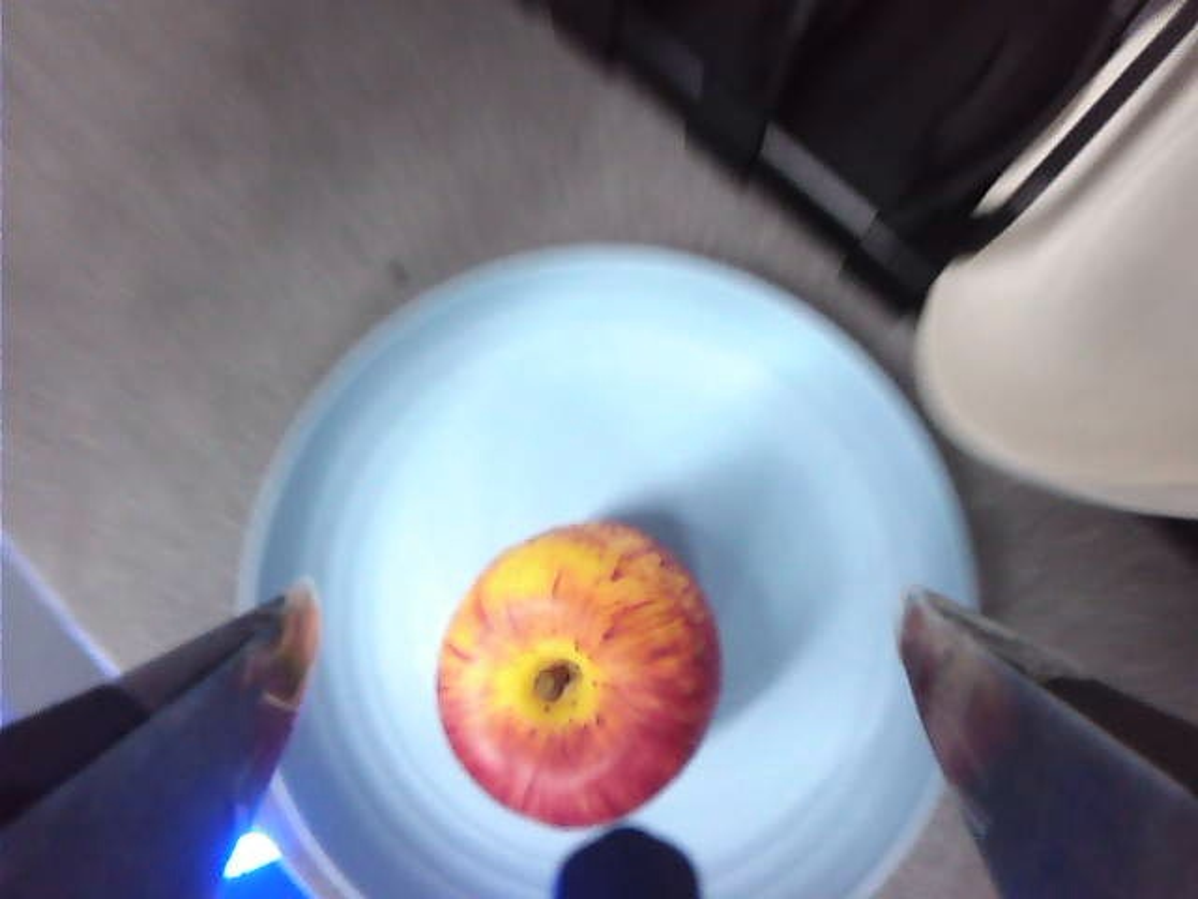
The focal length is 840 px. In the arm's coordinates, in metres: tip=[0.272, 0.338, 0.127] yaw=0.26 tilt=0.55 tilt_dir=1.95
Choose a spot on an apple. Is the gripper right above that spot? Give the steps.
Apple: pixel (581, 650)
Going straight down, the gripper lands at: (626, 606)
Error right in the image: about -0.010 m
Error up in the image: about -0.010 m
Image right, in the arm's axes = (cos(yaw), sin(yaw)) = (cos(0.26), sin(0.26)) = (0.966, 0.257)
Image up, in the arm's axes = (-sin(yaw), cos(yaw)) = (-0.257, 0.966)
Move = error right * image right + error up * image up = -0.010 * (0.966, 0.257) + (-0.010) * (-0.257, 0.966) = (-0.007, -0.012) m
New position = tip + move = (0.272, 0.338) + (-0.007, -0.012) = (0.265, 0.326) m
Distance to move = sqrt((-0.007)^2 + (-0.012)^2) = 0.014 m
Lined up (within 0.02 m)? 0.014 < 0.02, so yes
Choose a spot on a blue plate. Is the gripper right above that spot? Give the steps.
Blue plate: pixel (650, 388)
Going straight down, the gripper lands at: (626, 606)
Error right in the image: about 0.003 m
Error up in the image: about 0.063 m
Image right, in the arm's axes = (cos(yaw), sin(yaw)) = (cos(0.26), sin(0.26)) = (0.966, 0.257)
Image up, in the arm's axes = (-sin(yaw), cos(yaw)) = (-0.257, 0.966)
Move = error right * image right + error up * image up = 0.003 * (0.966, 0.257) + 0.063 * (-0.257, 0.966) = (-0.013, 0.062) m
New position = tip + move = (0.272, 0.338) + (-0.013, 0.062) = (0.259, 0.400) m
Distance to move = sqrt((-0.013)^2 + 0.062^2) = 0.063 m
Lined up (within 0.02 m)? 0.063 >= 0.02, so no
